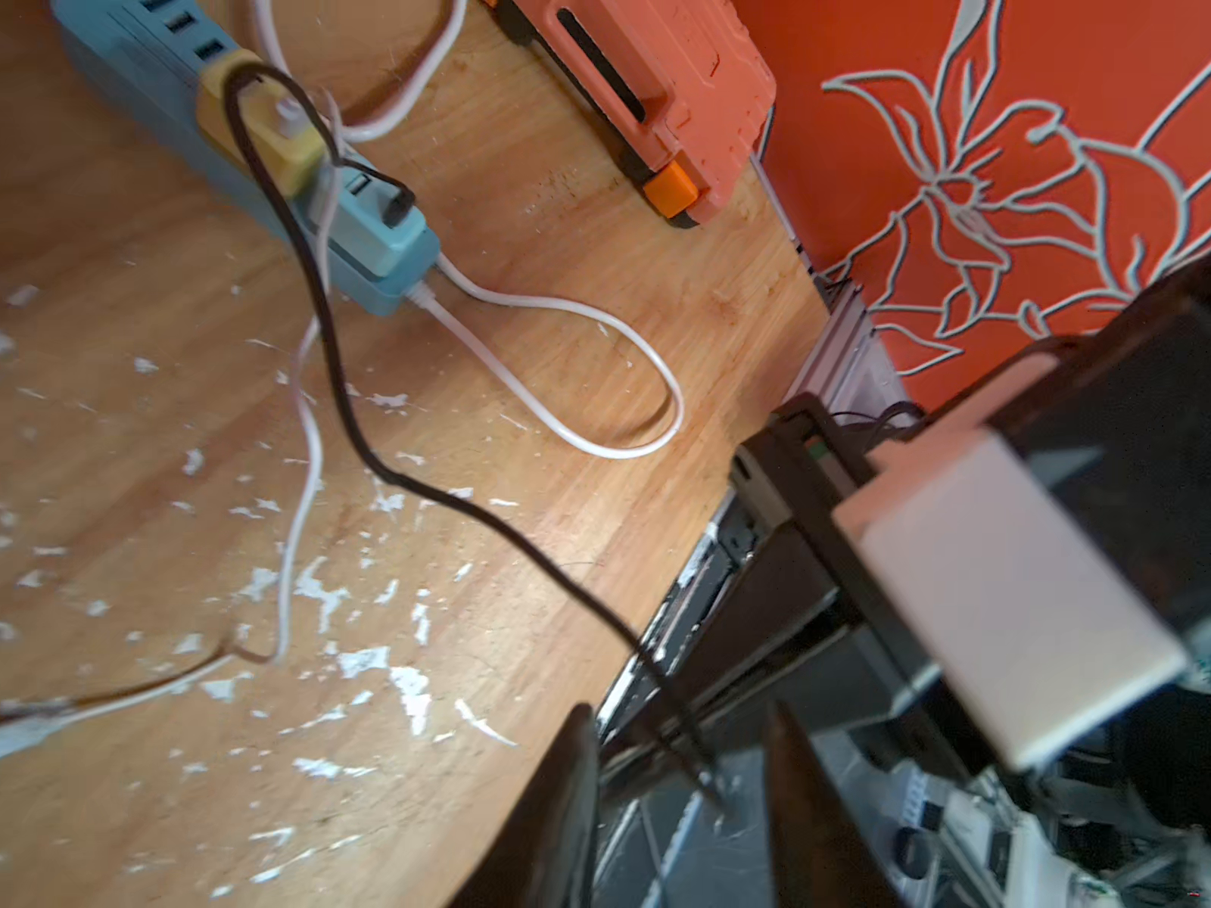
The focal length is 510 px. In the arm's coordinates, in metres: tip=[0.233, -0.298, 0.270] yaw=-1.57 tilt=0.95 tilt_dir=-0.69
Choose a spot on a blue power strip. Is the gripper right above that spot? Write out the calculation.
Blue power strip: pixel (139, 45)
Where the gripper would land: (371, 612)
Gap right in the picture ≈ -0.121 m
Gap up in the picture ≈ 0.231 m
Picture right, in the arm's axes = (cos(yaw), sin(yaw)) = (cos(-1.57), sin(-1.57)) = (0.001, -1.000)
Picture up, in the arm's axes = (-sin(yaw), cos(yaw)) = (1.000, 0.001)
Move = gap right × picture right + gap up × picture up = -0.121 × (0.001, -1.000) + 0.231 × (1.000, 0.001) = (0.231, 0.121) m
Goal = tip + move = (0.233, -0.298) + (0.231, 0.121) = (0.464, -0.177) m
Length of the move = √(0.231² + 0.121²) = 0.261 m
Lined up (within 0.02 m)? 0.261 ≥ 0.02, so no
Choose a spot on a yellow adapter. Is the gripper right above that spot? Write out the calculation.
Yellow adapter: pixel (285, 137)
Where the gripper would land: (371, 612)
Gap right in the picture ≈ -0.069 m
Gap up in the picture ≈ 0.190 m
Picture right, in the arm's axes = (cos(yaw), sin(yaw)) = (cos(-1.57), sin(-1.57)) = (0.001, -1.000)
Picture up, in the arm's axes = (-sin(yaw), cos(yaw)) = (1.000, 0.001)
Move = gap right × picture right + gap up × picture up = -0.069 × (0.001, -1.000) + 0.190 × (1.000, 0.001) = (0.190, 0.069) m
Goal = tip + move = (0.233, -0.298) + (0.190, 0.069) = (0.423, -0.229) m
Length of the move = √(0.190² + 0.069²) = 0.202 m
Lined up (within 0.02 m)? 0.202 ≥ 0.02, so no
